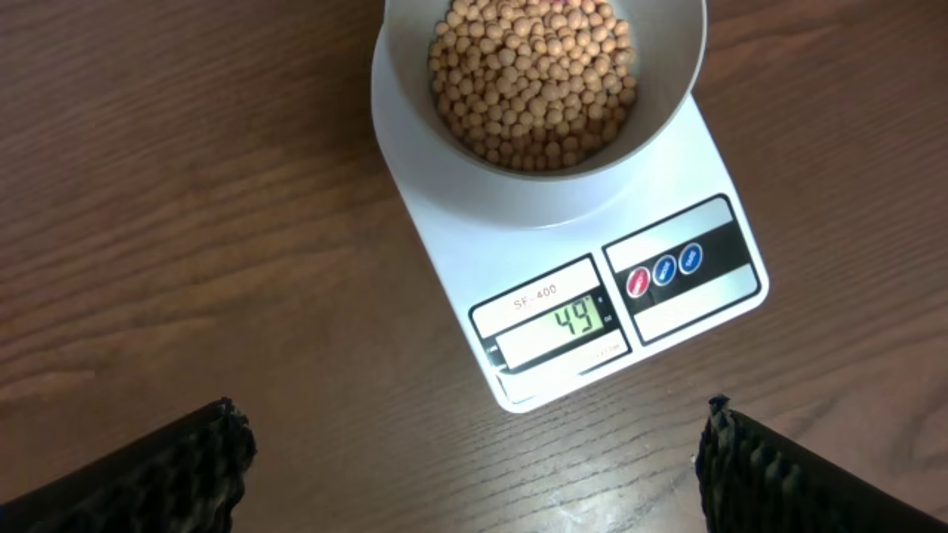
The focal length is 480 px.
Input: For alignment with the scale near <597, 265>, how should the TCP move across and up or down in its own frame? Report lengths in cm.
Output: 6.0cm right and 3.3cm down
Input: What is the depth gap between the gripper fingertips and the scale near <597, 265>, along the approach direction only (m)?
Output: 0.145m
